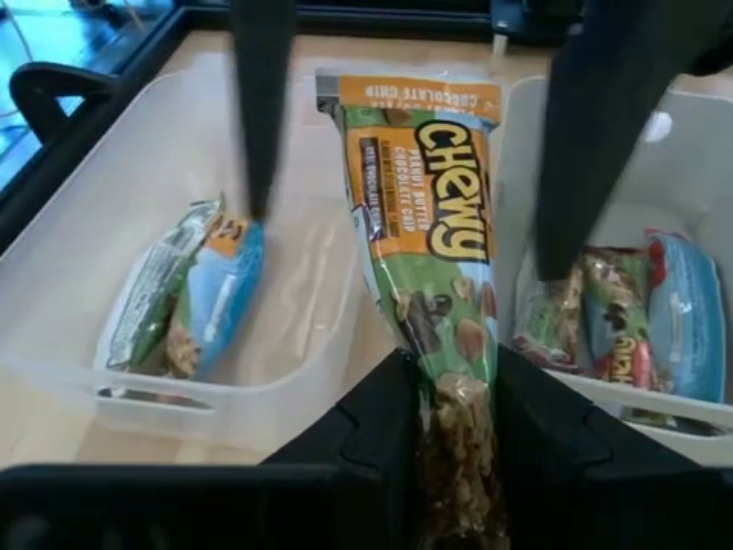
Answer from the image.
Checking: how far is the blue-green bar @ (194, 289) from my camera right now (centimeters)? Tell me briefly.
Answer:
The blue-green bar @ (194, 289) sits 25.9 cm from the camera.
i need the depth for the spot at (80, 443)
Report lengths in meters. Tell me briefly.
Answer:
Looking through the camera, the spot at (80, 443) is about 0.241 m away.
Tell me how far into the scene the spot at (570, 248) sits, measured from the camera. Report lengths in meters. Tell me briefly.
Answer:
The camera sees the spot at (570, 248) at a depth of 0.107 m.
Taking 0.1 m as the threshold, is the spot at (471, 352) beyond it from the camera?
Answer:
No
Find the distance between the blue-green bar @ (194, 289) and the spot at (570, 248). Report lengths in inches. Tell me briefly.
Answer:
A string stretched from the blue-green bar @ (194, 289) to the spot at (570, 248) would measure 8.0 in.
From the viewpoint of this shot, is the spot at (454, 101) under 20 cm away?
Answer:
Yes
